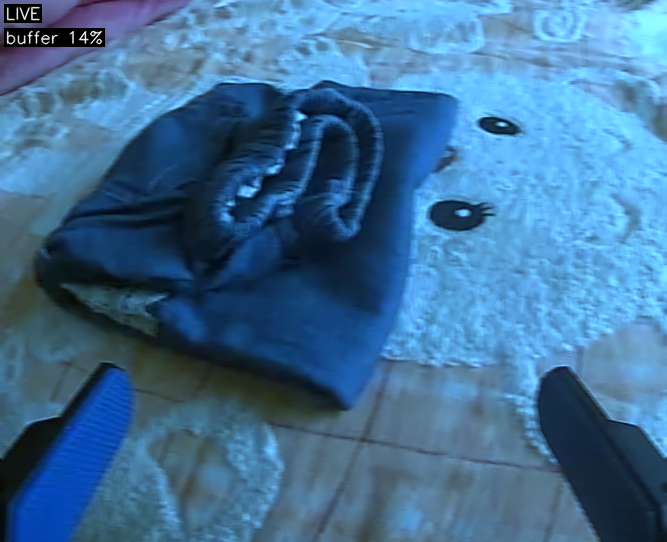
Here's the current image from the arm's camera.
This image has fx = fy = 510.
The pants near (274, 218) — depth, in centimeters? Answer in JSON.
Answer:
{"estimate_cm": 22.2}
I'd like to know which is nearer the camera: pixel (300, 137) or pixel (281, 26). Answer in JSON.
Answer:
{"estimate": "pixel (300, 137)"}
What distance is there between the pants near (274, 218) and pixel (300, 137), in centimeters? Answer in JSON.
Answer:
{"estimate_cm": 4.7}
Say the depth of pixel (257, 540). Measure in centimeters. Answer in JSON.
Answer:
{"estimate_cm": 17.7}
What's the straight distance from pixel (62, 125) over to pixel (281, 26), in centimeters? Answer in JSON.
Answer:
{"estimate_cm": 27.6}
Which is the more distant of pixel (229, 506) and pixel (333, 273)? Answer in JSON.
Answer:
{"estimate": "pixel (333, 273)"}
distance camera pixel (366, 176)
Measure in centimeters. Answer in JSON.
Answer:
{"estimate_cm": 24.4}
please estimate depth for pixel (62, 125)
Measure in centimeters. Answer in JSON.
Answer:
{"estimate_cm": 43.4}
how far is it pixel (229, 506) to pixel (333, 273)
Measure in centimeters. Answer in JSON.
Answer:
{"estimate_cm": 11.3}
